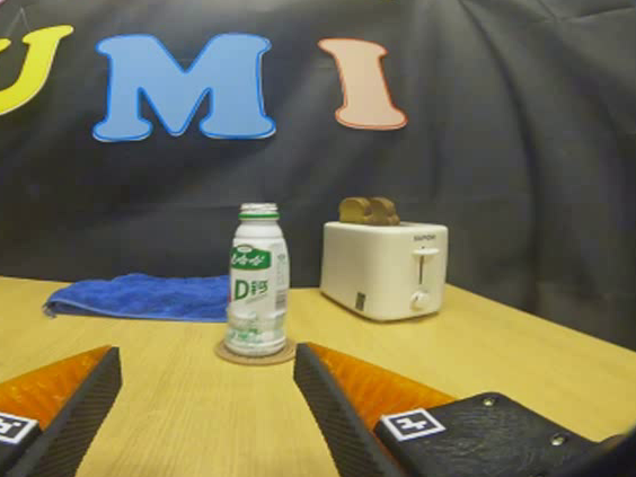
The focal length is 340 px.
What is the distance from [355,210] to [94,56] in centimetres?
62.0

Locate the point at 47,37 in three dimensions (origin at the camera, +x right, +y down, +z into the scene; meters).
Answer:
(-0.518, -0.526, 0.433)

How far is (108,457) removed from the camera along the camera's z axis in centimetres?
13.6

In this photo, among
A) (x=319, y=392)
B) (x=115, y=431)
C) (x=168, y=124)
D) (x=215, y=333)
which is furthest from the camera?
(x=168, y=124)

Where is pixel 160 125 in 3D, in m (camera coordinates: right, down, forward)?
(-0.279, -0.245, 0.559)

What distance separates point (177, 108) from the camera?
0.565 meters

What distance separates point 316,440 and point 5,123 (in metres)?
0.810

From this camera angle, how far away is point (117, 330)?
1.158 ft

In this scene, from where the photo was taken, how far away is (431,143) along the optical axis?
764 mm

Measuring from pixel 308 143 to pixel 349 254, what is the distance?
27.0cm

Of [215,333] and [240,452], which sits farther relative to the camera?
[215,333]

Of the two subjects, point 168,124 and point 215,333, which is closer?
point 215,333

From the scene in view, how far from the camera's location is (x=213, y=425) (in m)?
0.202

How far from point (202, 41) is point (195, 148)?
0.275 metres

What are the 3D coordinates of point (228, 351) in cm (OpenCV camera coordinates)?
(-8.9, 13.8, 34.1)

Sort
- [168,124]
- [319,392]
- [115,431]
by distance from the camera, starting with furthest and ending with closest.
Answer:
1. [168,124]
2. [115,431]
3. [319,392]

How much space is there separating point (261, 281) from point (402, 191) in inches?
20.11

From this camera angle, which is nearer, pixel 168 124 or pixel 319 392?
pixel 319 392

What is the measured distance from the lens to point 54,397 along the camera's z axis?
72 mm

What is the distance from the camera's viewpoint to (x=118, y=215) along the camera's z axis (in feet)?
1.826

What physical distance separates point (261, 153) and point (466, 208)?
557mm

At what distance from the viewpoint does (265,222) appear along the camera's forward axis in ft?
1.112

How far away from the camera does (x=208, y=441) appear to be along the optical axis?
0.182 metres
